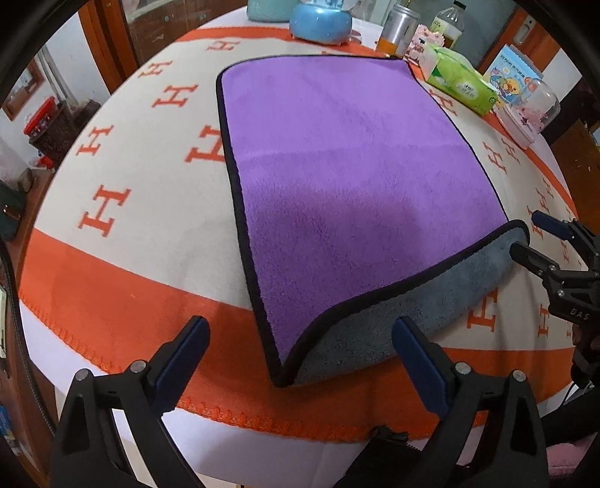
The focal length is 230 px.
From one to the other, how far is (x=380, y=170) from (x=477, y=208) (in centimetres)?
12.1

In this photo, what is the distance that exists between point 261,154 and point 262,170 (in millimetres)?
16

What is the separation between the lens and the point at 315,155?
0.172m

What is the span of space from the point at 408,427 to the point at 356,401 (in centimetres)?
5.6

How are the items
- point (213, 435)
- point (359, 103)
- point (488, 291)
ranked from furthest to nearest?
point (359, 103) → point (488, 291) → point (213, 435)

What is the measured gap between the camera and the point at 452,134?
0.216 m

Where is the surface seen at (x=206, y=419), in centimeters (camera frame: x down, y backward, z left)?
(10.7, -11.3, 6.0)

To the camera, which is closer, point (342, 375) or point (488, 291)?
point (342, 375)

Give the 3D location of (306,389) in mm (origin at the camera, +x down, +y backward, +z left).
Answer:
(84, -128, -5)

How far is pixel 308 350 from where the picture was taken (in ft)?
0.359

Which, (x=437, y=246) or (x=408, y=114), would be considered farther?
(x=408, y=114)

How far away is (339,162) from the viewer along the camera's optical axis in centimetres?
17.3

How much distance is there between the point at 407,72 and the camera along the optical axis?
0.245 meters

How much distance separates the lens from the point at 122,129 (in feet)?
0.554

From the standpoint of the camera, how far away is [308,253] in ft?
0.489

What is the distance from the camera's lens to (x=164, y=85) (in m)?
0.193

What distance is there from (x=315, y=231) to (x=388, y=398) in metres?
0.129
